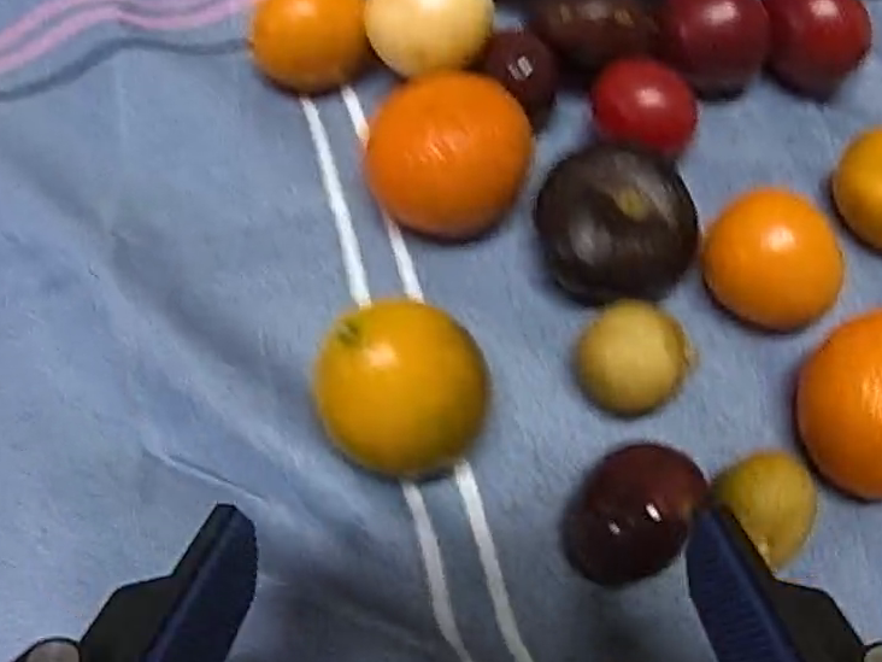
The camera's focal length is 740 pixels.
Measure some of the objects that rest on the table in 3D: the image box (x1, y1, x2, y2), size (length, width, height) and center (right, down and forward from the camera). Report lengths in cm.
- orange fruit: [312, 299, 489, 479], [3.3, 3.2, 3.1], [-0.8, 1.6, 15.8] cm
- pale yellow fruit: [574, 300, 695, 417], [2.3, 2.3, 1.9], [4.4, 0.8, 16.8] cm
- orange fruit: [700, 187, 845, 332], [3.6, 3.0, 2.4], [8.4, -1.6, 17.7] cm
- orange fruit: [364, 72, 534, 240], [4.0, 3.8, 2.6], [0.2, -4.3, 18.9] cm

